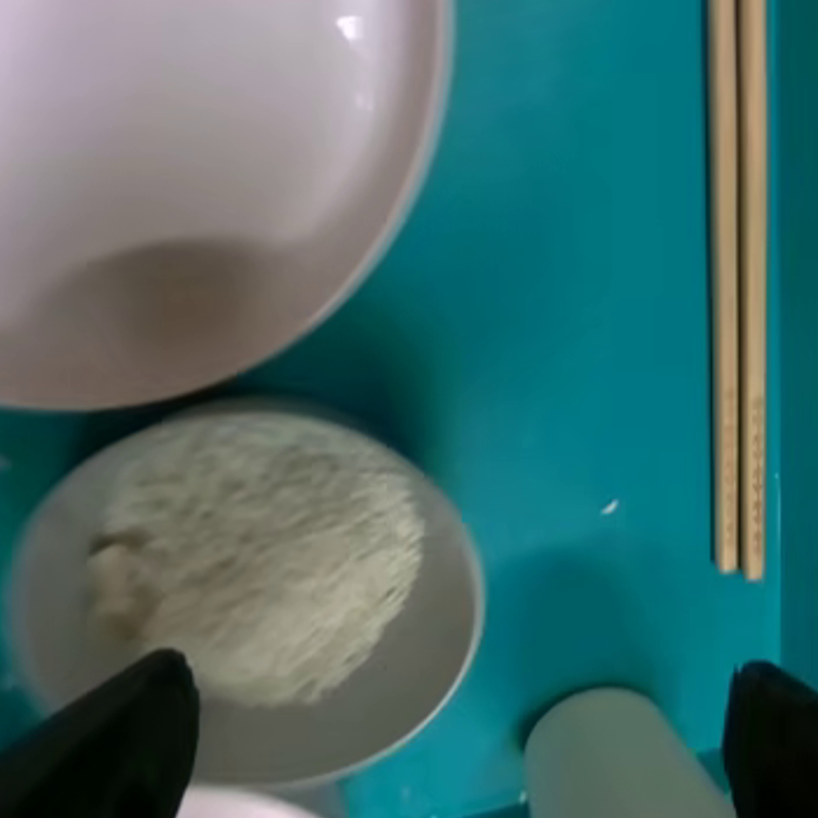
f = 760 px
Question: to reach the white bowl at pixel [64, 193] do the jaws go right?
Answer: No.

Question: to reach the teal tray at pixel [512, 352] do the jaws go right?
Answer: Yes.

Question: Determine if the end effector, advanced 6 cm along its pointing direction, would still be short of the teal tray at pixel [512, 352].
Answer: Yes.

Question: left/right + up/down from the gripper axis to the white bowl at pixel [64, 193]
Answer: 0.101 m to the left, 0.040 m up.

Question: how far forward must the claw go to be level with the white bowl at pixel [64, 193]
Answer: 0.127 m.

